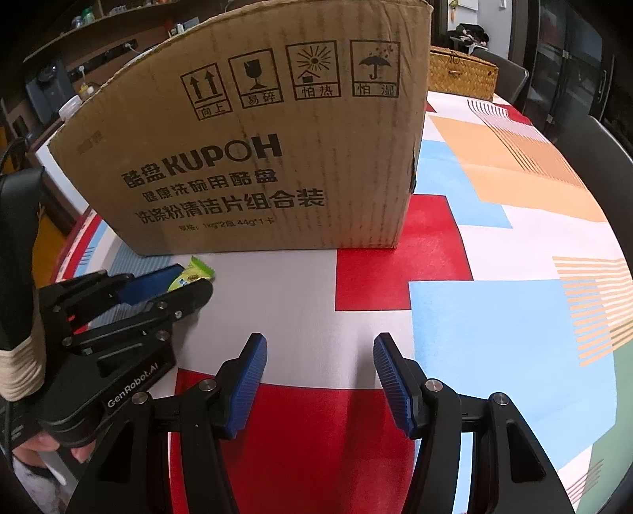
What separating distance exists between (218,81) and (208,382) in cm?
11.3

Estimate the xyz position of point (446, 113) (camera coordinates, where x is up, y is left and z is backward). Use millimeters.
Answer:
(247, -196, -282)

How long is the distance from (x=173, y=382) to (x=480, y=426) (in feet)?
0.571

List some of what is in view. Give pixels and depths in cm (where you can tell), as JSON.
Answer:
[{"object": "patterned tablecloth", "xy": [494, 316], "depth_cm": 13.1}, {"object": "cardboard box", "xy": [257, 157], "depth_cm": 10.0}, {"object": "woven basket", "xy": [461, 73]}]

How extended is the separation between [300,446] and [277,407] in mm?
26

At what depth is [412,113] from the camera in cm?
7.5

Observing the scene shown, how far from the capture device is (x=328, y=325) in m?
0.144

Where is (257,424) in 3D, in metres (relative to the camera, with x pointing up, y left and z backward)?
(-0.087, 0.036, -0.117)

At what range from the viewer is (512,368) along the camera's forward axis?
11.1 centimetres

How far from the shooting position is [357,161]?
0.100 m

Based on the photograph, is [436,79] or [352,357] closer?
[352,357]

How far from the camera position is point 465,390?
11.2cm

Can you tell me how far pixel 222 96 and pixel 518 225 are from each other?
240 mm

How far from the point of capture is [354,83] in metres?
0.067

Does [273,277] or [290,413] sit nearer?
[290,413]

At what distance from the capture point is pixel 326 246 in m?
0.164

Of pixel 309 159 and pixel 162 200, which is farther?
pixel 162 200

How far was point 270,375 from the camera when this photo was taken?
132mm
